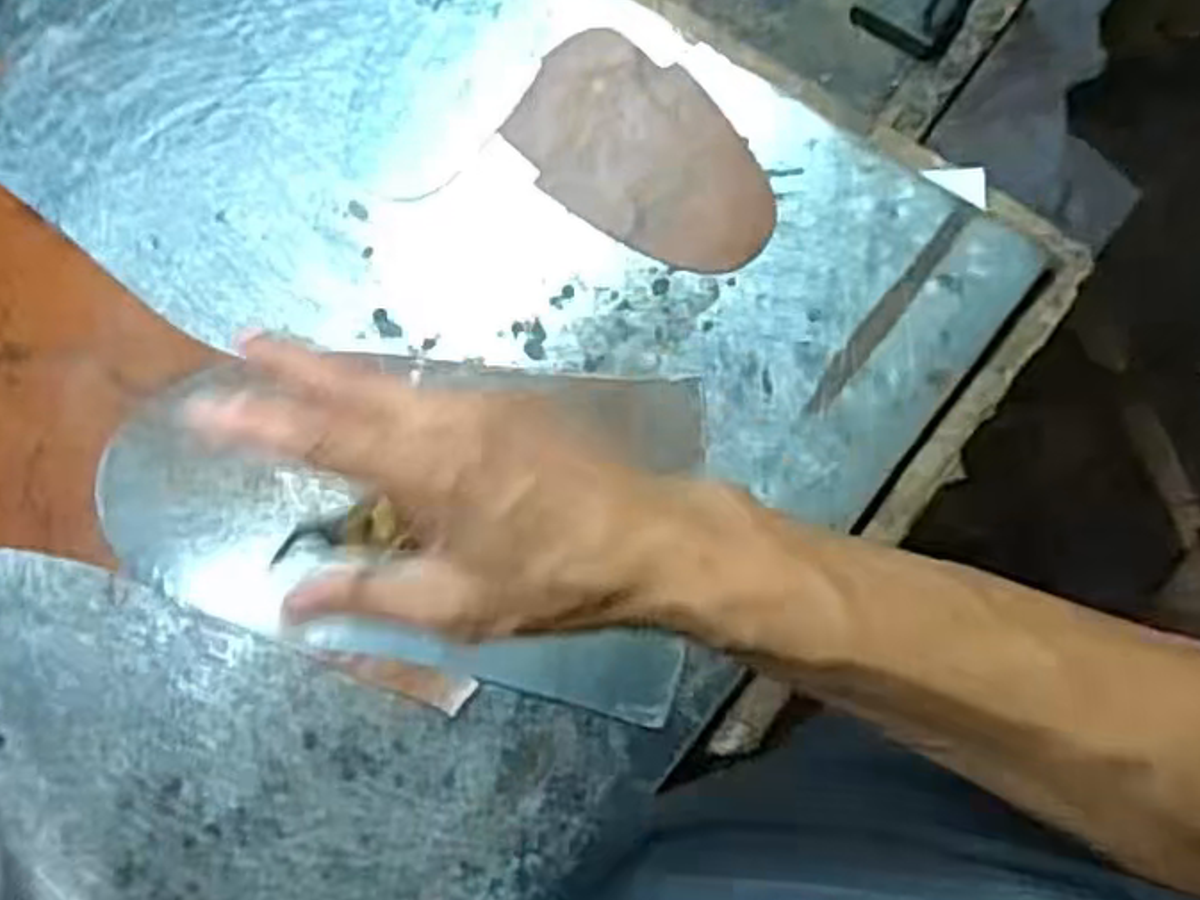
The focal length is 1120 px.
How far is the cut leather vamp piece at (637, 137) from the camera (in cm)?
61.7
